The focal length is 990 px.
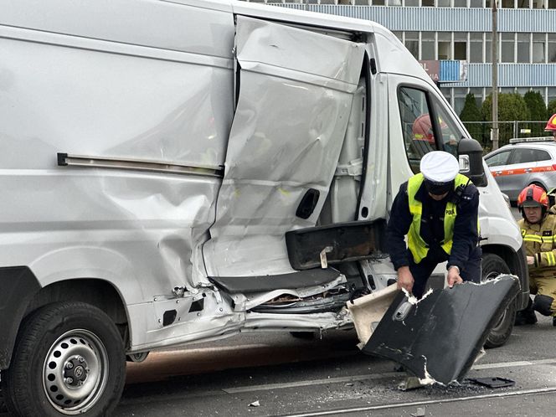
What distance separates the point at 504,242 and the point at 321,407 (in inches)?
114

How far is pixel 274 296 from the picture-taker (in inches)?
269

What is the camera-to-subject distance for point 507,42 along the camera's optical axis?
182 ft

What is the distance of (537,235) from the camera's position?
31.3 feet

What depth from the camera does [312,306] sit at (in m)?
7.11

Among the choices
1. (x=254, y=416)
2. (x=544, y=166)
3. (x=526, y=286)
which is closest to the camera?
(x=254, y=416)

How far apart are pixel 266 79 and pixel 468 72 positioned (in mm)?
49018

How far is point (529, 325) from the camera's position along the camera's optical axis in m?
9.56

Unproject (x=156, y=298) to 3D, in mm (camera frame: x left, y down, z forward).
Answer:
(756, 559, 6117)

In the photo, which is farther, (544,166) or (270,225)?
(544,166)

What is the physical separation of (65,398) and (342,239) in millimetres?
2607

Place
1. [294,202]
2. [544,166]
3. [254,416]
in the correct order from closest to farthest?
[254,416], [294,202], [544,166]

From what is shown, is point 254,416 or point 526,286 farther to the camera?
point 526,286

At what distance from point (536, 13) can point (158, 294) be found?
2082 inches

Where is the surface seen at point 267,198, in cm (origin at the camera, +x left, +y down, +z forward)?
(7, -7, 698)

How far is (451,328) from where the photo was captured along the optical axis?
640 cm

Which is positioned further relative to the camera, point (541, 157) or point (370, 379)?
point (541, 157)

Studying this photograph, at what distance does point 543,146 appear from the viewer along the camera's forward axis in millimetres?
23172

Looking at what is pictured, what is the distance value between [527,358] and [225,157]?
3.04 meters

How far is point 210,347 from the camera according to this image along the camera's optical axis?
857 cm

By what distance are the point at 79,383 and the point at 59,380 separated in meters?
0.14

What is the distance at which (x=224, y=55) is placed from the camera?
6.53 meters

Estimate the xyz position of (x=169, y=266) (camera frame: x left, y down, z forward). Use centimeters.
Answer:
(68, 37, 620)
